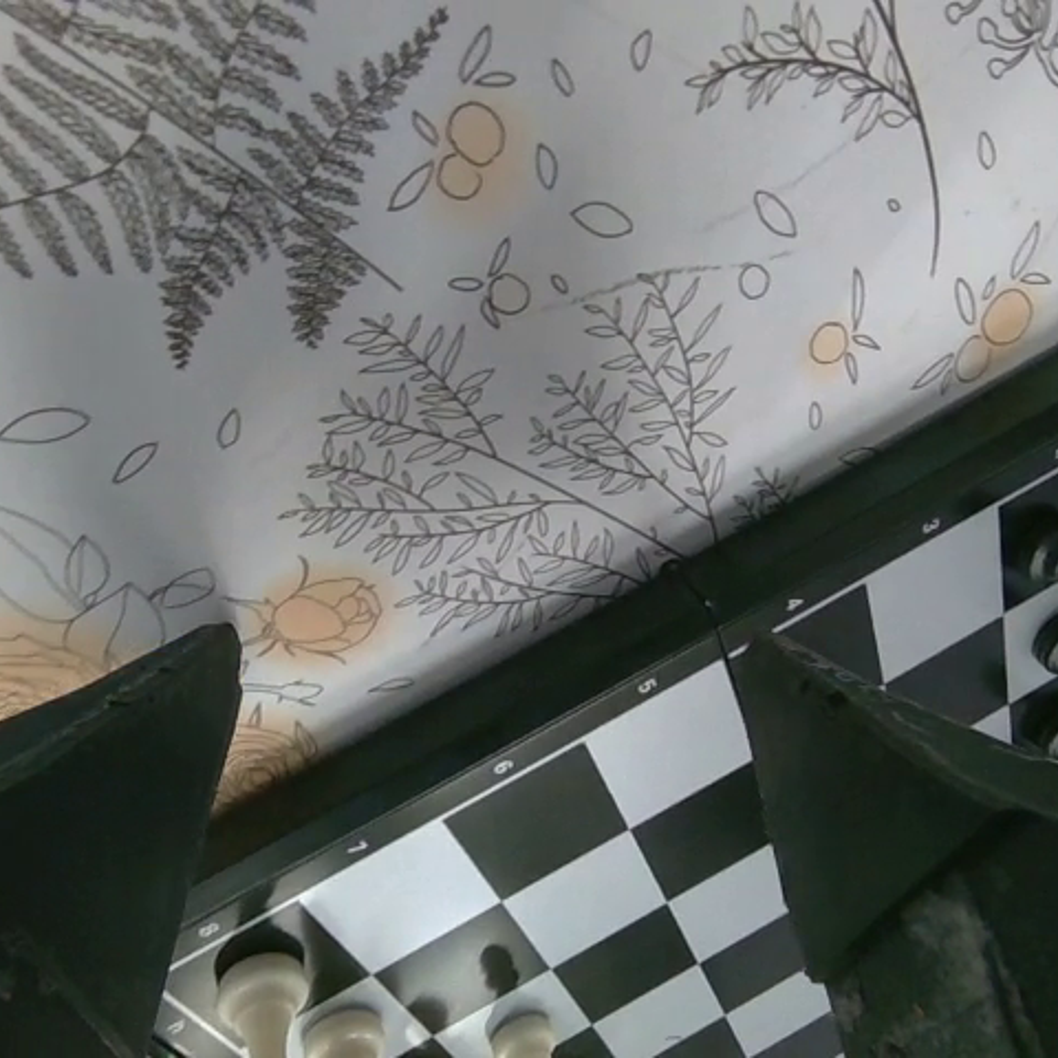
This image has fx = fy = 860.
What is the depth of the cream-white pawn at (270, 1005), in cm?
16.6
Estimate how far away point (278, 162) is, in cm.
11.8
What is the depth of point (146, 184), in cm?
11.4
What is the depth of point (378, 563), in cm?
15.3
